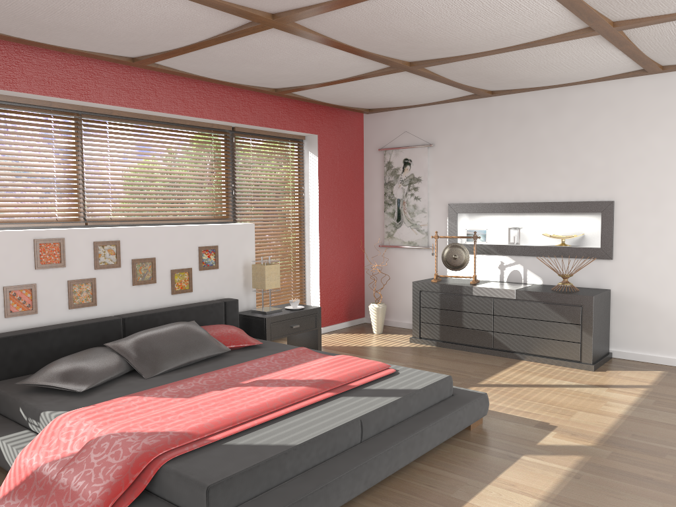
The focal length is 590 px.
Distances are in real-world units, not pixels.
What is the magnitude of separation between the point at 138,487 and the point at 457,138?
4.69 metres

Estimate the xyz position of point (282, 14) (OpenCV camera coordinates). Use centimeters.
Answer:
(-30, -130, 319)

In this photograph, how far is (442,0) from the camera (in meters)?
2.92

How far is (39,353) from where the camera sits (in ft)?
12.2

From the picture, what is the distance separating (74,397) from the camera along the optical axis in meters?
3.19

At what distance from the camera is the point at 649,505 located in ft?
8.45

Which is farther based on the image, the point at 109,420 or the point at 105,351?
the point at 105,351

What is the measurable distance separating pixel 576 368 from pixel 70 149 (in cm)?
428

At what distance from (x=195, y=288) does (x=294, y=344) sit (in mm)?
1214

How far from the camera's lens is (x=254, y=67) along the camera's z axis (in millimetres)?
4123

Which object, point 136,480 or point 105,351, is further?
point 105,351

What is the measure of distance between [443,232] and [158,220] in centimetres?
289

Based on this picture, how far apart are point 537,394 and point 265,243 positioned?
294cm

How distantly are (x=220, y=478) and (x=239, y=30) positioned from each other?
2.47m

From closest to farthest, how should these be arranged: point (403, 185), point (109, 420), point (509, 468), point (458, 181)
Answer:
point (109, 420), point (509, 468), point (458, 181), point (403, 185)

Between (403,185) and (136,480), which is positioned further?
(403,185)

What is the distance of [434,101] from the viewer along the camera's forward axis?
18.7 ft

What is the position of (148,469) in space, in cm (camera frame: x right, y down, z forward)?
(-75, 85, 231)

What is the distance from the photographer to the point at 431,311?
564cm

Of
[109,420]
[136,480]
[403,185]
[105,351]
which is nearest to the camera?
[136,480]

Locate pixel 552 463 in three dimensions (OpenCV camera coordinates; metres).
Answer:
(1.11, 1.08, 3.02)

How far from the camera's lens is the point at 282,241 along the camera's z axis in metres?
6.03

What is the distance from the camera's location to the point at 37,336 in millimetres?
3698
